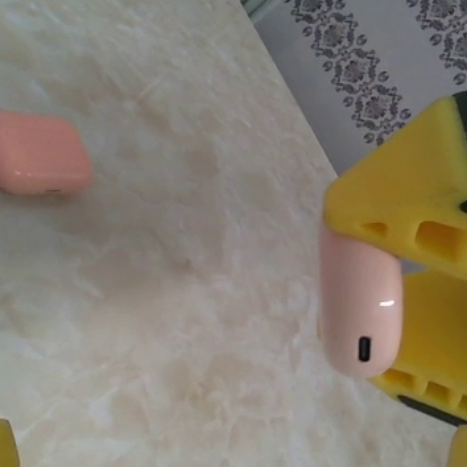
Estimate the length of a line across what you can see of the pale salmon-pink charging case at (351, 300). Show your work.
Actual size ~ 1.9 cm
Opposite edges: (321, 300), (402, 301)
Apparent size = sqrt((402 - 321)**2 + (301 - 300)**2) = 81 px
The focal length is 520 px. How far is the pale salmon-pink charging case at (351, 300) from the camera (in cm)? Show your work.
Distance from the camera = focal length * actual size / apparent size = 520 * 1.9 / 81 = 12.2 cm
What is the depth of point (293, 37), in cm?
75.1
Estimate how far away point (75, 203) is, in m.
0.29
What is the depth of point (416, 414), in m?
0.51
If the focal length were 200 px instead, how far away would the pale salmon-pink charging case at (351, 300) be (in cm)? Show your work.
Distance from the camera = focal length * actual size / apparent size = 200 * 1.9 / 81 = 4.7 cm
